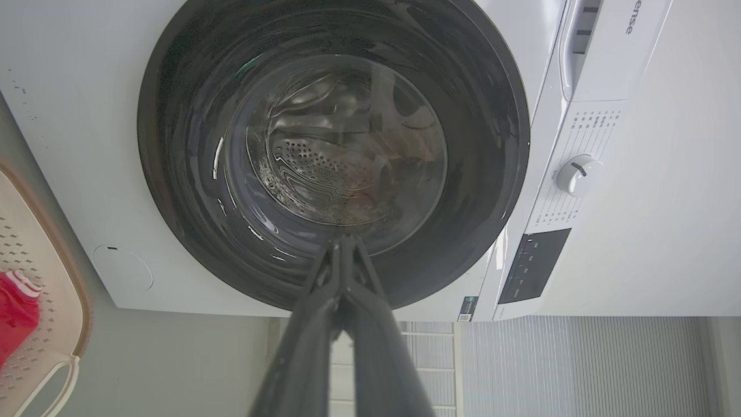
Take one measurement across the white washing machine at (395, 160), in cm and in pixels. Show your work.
Real span ≈ 83.1 cm
Endpoints: (37, 160), (604, 160)
Apparent span = 604 - 37 = 567 px
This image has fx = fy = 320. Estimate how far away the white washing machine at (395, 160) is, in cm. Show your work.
Depth = focal length * real span / apparent span = 320 * 83.1 / 567 = 46.9 cm
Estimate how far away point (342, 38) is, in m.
0.359
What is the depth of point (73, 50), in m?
0.378
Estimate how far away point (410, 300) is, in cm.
52.5
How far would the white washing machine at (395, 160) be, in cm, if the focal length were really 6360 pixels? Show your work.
Depth = focal length * real span / apparent span = 6360 * 83.1 / 567 = 932.1 cm
